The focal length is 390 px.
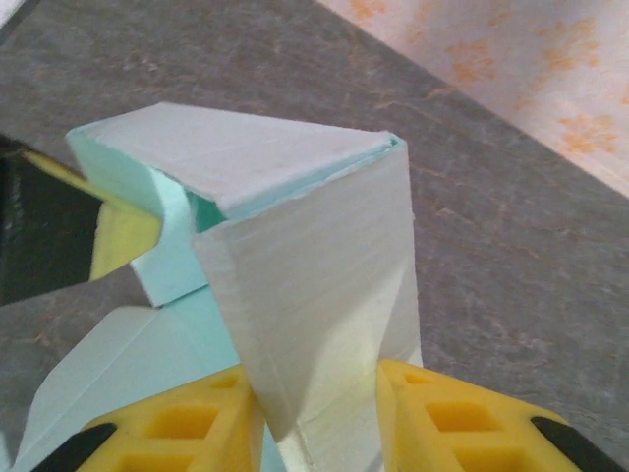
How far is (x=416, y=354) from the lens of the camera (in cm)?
10.3

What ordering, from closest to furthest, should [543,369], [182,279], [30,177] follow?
[30,177]
[182,279]
[543,369]

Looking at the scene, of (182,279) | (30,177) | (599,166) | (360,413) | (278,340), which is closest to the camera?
(278,340)

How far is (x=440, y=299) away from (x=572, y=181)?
215mm

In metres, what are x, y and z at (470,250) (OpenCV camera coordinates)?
(0.143, 0.016, 0.360)

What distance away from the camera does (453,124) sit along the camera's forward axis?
423 mm

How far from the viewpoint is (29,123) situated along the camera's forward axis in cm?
36.0

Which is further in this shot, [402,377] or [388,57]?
[388,57]

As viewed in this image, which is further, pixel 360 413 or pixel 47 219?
pixel 47 219

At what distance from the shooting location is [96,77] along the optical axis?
39.2cm

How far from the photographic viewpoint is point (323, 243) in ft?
0.239

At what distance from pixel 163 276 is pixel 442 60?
15.10 inches

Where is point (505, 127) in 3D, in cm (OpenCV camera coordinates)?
(21.2, -11.9, 43.2)

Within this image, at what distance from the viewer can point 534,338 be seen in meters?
0.332

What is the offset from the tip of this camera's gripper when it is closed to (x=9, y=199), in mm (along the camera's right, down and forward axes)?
(-113, -47, 45)

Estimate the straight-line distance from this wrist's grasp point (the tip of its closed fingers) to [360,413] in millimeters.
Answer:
13

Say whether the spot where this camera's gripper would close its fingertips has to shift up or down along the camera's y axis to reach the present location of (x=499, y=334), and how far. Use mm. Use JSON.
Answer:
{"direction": "down", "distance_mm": 53}

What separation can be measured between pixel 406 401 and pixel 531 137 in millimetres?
446

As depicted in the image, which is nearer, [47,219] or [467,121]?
[47,219]

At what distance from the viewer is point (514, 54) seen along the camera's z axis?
15.06 inches

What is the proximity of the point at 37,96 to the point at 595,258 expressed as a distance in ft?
1.870

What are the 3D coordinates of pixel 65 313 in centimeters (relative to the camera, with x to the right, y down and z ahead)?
(-19.6, 6.2, 29.5)

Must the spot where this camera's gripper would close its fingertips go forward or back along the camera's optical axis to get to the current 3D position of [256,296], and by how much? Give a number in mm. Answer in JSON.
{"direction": "back", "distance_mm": 27}

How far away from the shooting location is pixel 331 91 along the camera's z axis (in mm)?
421

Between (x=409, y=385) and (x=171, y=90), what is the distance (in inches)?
15.92

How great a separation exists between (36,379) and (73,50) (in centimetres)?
33.0

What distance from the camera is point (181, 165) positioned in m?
0.085
